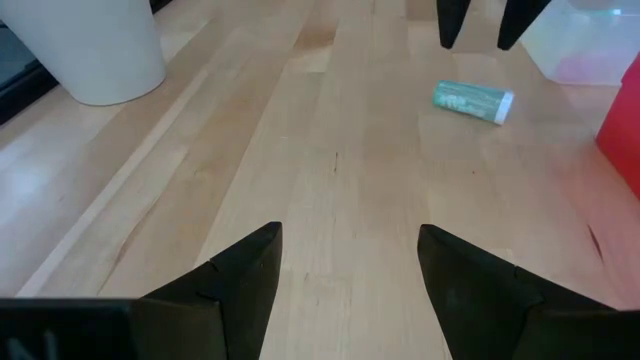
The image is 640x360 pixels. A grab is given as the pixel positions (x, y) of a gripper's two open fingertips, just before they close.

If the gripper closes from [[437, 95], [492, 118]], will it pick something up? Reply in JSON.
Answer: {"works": false, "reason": "too_narrow"}

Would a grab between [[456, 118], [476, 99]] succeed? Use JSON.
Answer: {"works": true}

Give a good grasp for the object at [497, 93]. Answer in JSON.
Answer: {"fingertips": [[429, 90], [511, 127]]}

